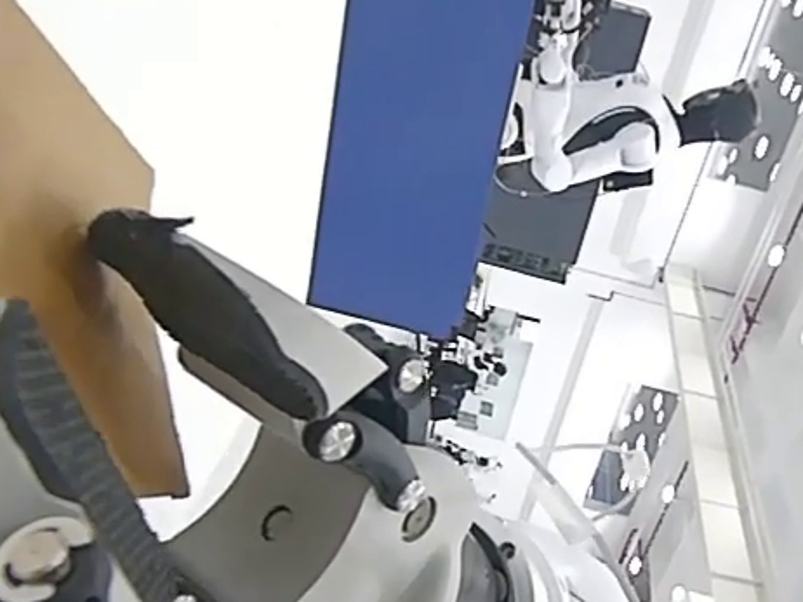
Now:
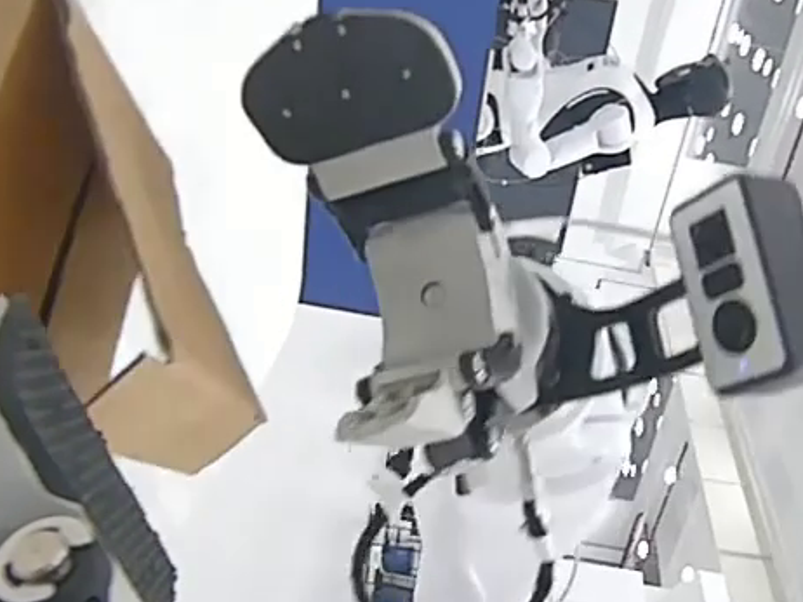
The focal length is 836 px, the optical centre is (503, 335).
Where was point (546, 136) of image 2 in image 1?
[569, 150]
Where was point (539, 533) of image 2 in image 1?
moved
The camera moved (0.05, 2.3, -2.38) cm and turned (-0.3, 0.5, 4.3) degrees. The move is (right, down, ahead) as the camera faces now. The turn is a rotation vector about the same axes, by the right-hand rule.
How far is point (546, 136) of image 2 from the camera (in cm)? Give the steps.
In image 1: (569, 150)
Lens distortion: small
Without the rotation = (569, 150) rotated by (0.3, -0.5, -4.3) degrees = (548, 141)
Shift in y = 141 − 136 = 5 px, too small to triangulate
Estimated depth ≈ 252.0 cm
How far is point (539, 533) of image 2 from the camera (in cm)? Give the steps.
In image 1: it moved, so can't triangulate
Estimated depth ≈ 35.2 cm
